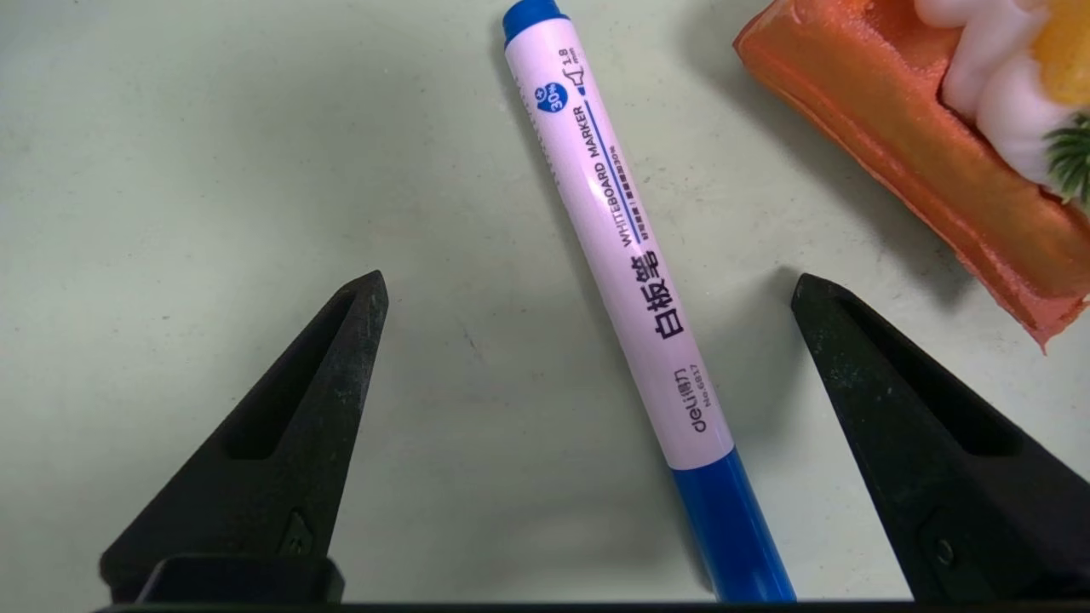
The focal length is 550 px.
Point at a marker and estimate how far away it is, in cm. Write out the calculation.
Pixel: (547, 58)
Edges: (611, 318), (676, 292)
Apparent span = √((676 − 611)² + (318 − 292)²) = 70 px
Physical span ≈ 1.5 cm
Depth = focal length × physical span / apparent span = 550 × 1.5 / 70 = 11.8 cm
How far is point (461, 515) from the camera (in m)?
0.137
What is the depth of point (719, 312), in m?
0.129
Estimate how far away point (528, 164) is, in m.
0.131
